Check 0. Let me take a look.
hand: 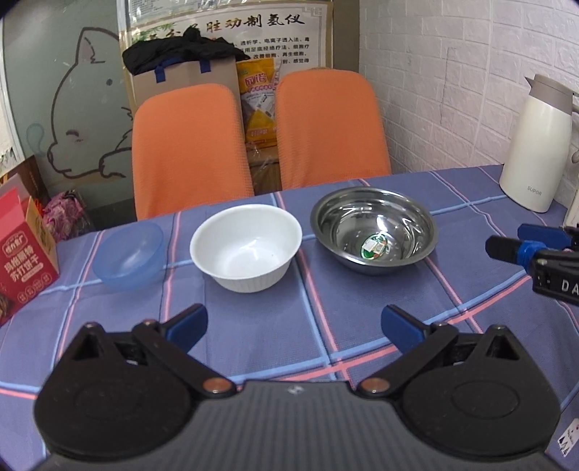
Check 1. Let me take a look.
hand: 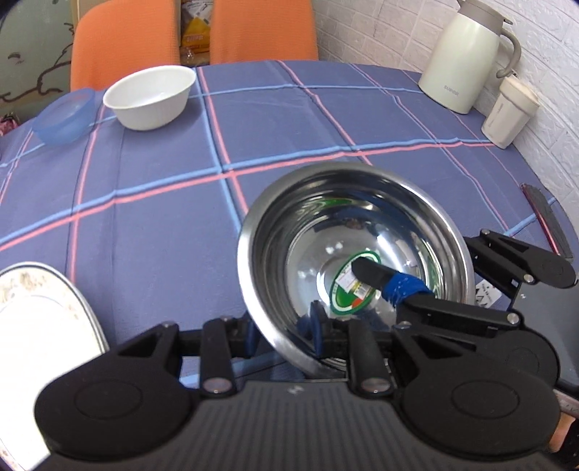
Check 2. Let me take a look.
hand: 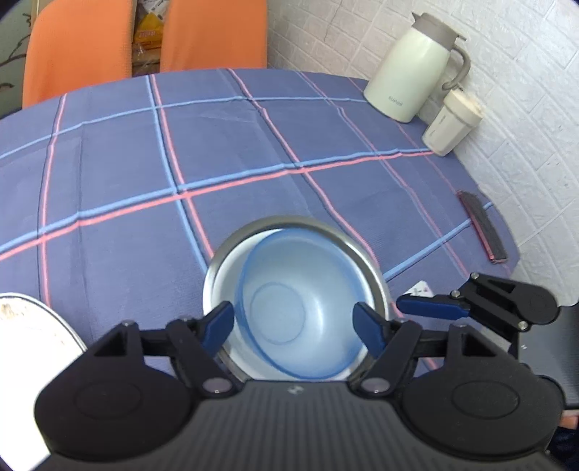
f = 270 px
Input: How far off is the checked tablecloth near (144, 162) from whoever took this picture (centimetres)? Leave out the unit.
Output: 25.0
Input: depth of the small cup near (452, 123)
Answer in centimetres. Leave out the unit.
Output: 44.4
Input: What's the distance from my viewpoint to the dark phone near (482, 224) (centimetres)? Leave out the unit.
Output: 41.4
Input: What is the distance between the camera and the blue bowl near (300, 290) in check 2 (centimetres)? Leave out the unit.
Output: 19.4
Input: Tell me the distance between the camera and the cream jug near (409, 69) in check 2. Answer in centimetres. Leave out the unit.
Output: 43.4
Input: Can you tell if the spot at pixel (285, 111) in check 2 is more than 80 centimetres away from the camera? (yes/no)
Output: no
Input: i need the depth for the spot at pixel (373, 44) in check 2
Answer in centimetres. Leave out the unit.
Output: 60.1
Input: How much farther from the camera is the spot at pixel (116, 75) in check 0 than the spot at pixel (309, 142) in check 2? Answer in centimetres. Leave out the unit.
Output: 49.6
